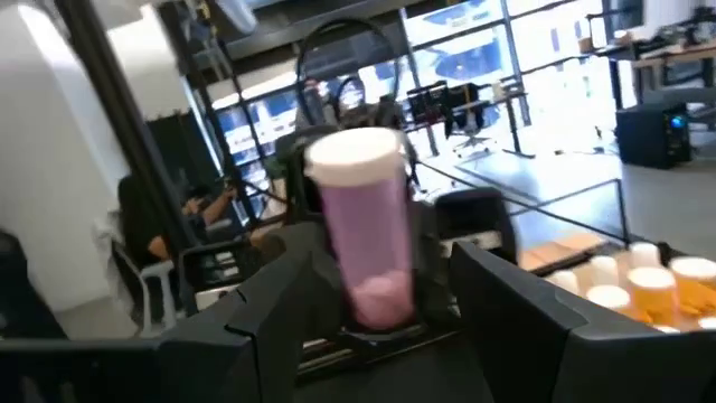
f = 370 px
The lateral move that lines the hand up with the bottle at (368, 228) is 0.7 cm left.
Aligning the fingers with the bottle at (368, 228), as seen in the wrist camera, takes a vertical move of 1.2 cm up.
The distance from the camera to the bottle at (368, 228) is 10.3 cm.
